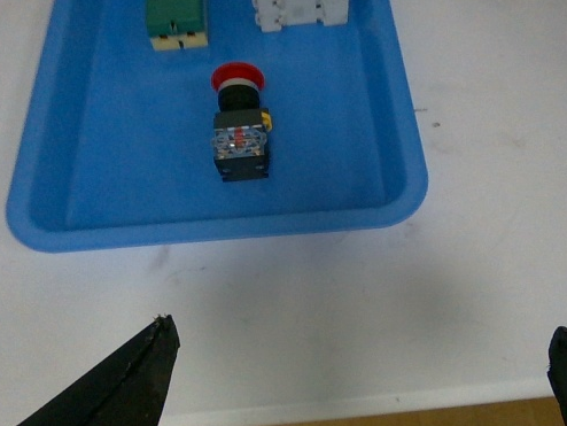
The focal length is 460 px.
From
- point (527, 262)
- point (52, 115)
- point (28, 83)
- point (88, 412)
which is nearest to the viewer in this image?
point (88, 412)

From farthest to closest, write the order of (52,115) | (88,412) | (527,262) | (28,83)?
(28,83)
(52,115)
(527,262)
(88,412)

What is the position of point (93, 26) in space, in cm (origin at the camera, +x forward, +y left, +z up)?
(39.3, 15.7, 15.4)

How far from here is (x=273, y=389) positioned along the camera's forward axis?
262mm

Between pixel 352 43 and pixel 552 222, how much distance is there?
209 millimetres

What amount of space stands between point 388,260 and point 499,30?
0.779ft

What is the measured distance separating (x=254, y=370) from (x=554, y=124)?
0.932 feet

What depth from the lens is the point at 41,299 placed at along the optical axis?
0.977 ft

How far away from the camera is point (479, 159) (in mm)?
326

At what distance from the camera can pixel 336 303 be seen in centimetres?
28.3

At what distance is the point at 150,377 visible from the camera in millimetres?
89

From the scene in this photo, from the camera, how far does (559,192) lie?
1.018ft

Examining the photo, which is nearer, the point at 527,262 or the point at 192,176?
the point at 527,262

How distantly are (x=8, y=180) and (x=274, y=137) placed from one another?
0.634ft

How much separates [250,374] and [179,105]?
20.8 cm

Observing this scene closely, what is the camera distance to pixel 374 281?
0.289 metres

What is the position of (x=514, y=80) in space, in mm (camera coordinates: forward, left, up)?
(358, -186, 106)

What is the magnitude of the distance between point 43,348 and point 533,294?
12.01 inches

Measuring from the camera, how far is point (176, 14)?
0.359 m

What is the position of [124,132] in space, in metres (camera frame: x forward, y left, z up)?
(0.351, 0.118, 0.060)

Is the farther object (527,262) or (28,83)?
(28,83)

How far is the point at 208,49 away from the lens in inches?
15.03
